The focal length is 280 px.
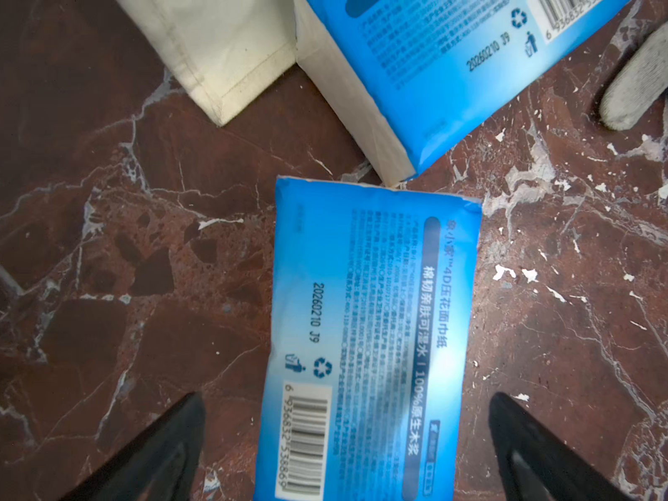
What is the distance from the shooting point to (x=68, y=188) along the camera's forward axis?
0.173 m

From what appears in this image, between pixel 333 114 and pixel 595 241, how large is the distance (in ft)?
0.685

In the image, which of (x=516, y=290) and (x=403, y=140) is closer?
(x=403, y=140)

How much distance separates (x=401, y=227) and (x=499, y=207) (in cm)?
11.8

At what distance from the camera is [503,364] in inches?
7.67

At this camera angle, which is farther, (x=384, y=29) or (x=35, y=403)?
(x=35, y=403)

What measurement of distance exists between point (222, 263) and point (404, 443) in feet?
0.445

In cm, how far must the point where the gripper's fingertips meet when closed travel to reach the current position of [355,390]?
2.3

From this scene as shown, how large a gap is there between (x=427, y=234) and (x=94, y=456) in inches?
9.01

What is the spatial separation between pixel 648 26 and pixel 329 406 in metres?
0.330

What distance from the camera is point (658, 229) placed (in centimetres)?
20.0

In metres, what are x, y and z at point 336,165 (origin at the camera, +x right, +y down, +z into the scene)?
(0.002, -0.052, 0.183)

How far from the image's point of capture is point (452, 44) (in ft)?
0.369

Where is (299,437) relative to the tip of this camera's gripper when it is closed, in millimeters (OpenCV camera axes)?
(-20, 23, 23)

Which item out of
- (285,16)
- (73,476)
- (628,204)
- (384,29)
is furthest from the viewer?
(628,204)

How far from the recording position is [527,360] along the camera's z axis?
0.196 meters

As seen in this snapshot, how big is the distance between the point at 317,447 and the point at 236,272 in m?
0.104

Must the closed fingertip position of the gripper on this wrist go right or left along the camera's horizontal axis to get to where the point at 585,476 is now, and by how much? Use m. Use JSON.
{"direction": "right", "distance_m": 0.050}

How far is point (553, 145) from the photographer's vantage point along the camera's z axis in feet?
0.632

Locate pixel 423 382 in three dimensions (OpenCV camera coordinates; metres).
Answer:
(0.039, 0.053, 0.119)

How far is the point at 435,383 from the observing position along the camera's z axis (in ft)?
0.391

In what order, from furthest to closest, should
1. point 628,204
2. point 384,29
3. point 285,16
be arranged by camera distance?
1. point 628,204
2. point 285,16
3. point 384,29

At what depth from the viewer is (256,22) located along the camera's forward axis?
0.484 feet

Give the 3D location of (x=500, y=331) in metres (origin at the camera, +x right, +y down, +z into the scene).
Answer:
(0.119, 0.054, 0.194)

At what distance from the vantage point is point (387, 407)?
0.118m

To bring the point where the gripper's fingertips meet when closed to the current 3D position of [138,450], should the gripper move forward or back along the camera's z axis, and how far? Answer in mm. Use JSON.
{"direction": "back", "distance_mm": 24}
